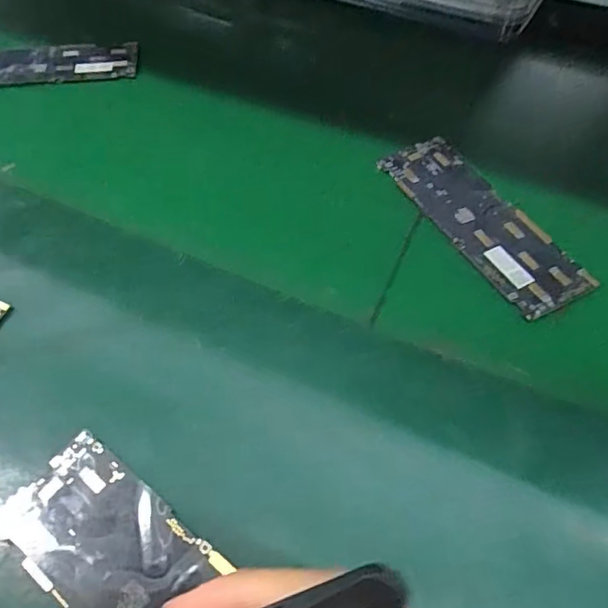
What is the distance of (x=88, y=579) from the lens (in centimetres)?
17.8

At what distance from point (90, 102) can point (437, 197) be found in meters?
0.242

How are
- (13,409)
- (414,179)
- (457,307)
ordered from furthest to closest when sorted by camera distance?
(414,179), (457,307), (13,409)

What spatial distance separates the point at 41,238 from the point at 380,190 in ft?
0.601

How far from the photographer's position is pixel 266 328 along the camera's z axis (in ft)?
0.769

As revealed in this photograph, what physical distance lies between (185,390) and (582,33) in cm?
38.4

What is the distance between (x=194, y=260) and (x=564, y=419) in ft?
0.566

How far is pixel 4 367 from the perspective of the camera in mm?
224

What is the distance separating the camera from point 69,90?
1.155 feet

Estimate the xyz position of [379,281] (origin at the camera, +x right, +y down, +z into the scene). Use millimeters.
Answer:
(36, -11, 261)

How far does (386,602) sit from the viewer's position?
10.1 centimetres

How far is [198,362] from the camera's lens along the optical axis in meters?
0.228

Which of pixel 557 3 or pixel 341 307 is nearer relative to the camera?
pixel 341 307

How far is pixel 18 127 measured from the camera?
0.347 metres

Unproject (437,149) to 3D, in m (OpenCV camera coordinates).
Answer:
(0.077, -0.090, 0.312)

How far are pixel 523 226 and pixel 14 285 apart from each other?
25.7 centimetres

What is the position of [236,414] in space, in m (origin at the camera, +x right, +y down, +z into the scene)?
(-0.028, 0.045, 0.215)

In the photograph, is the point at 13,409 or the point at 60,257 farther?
the point at 60,257

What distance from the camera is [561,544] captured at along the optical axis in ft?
0.616

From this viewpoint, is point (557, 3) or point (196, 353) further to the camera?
point (557, 3)

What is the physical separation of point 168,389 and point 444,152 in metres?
0.207

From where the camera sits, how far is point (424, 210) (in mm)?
289

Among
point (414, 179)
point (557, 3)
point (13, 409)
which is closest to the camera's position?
point (13, 409)
